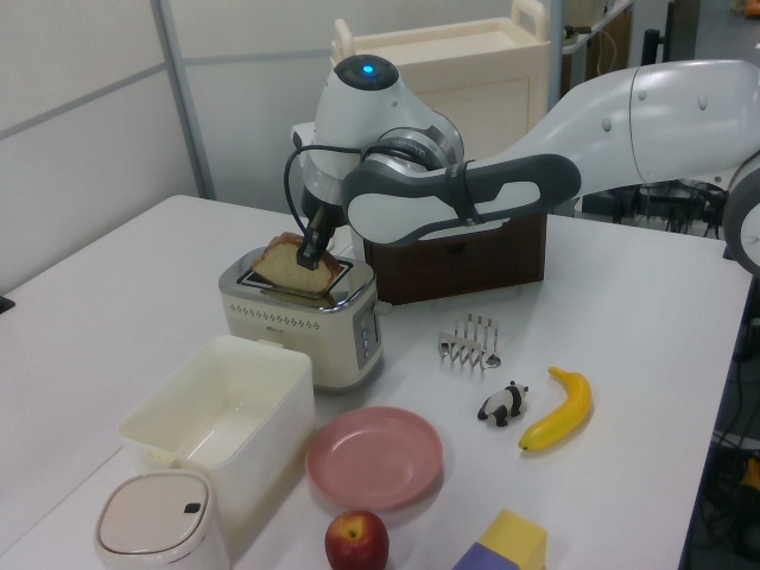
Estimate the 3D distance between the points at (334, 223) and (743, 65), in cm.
50.7
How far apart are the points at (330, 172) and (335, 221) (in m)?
0.093
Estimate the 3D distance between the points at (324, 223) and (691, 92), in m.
0.478
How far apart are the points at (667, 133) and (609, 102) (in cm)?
6.1
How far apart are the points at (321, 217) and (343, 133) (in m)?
0.155
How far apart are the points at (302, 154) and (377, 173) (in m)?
0.199
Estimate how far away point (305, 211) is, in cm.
95.4
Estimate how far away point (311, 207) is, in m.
0.938
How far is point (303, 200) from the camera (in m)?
0.950
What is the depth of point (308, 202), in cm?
93.8
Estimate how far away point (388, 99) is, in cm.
78.9
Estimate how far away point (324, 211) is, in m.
0.933
